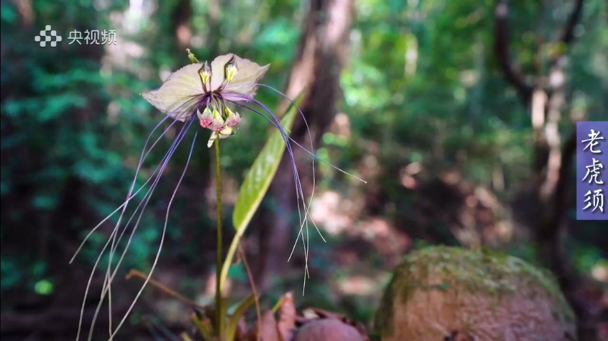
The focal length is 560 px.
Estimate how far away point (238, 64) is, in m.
0.526
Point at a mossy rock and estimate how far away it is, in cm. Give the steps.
Pixel: (471, 299)
Endpoints: (384, 295), (567, 305)
Span in the image = √((567 − 384)² + (305 − 295)²) = 183 px
Real span ≈ 21.9 cm
Distance from the camera = focal length × real span ÷ span in the image = 560 × 21.9 ÷ 183 = 67.0 cm
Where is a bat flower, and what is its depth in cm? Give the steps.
Pixel: (213, 115)
Endpoints: (79, 331), (250, 62)
Span in the image = √((250 − 79)² + (331 − 62)²) = 319 px
Real span ≈ 30.4 cm
Distance from the camera = focal length × real span ÷ span in the image = 560 × 30.4 ÷ 319 = 53.4 cm
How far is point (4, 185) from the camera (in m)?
0.999
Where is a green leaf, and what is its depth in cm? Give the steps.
Pixel: (257, 184)
Endpoints: (219, 286), (303, 90)
Span in the image = √((303 − 219)² + (286 − 90)²) = 213 px
Real span ≈ 25.8 cm
Distance from the camera = focal length × real span ÷ span in the image = 560 × 25.8 ÷ 213 = 67.8 cm
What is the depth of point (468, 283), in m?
0.657
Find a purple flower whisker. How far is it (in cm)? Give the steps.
Pixel: (296, 183)
Endpoints: (258, 101), (304, 285)
Span in the image = √((304 − 258)² + (285 − 101)²) = 190 px
Real span ≈ 19.3 cm
Distance from the camera = focal length × real span ÷ span in the image = 560 × 19.3 ÷ 190 = 56.9 cm
